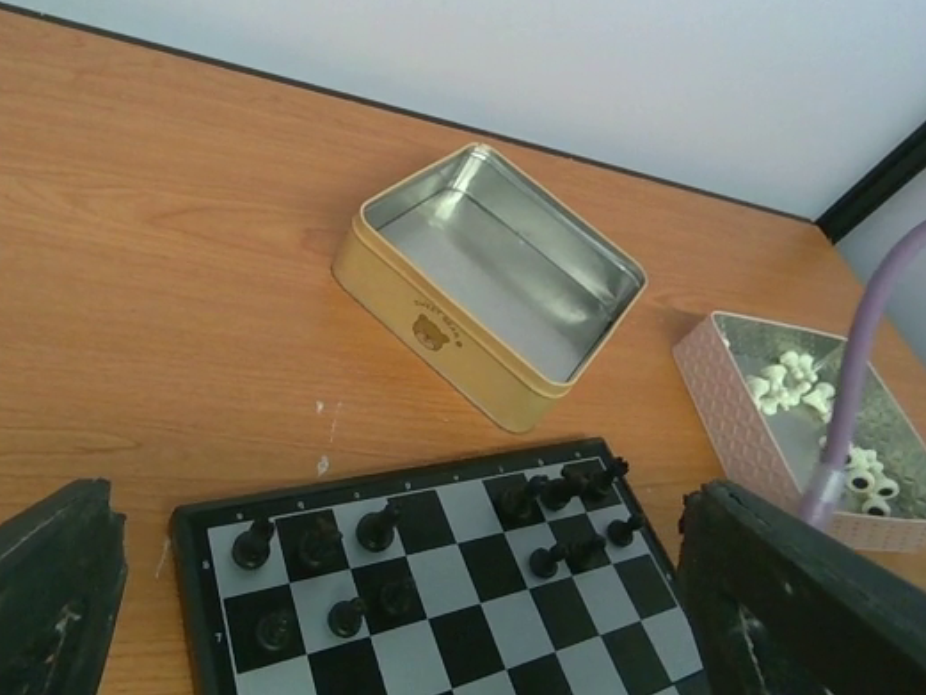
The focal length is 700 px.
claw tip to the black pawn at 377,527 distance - 269 mm
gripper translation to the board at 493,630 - right: 46 mm, then down: 235 mm, then forward: 168 mm
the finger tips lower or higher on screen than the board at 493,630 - higher
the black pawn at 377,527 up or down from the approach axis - down
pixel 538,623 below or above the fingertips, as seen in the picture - below
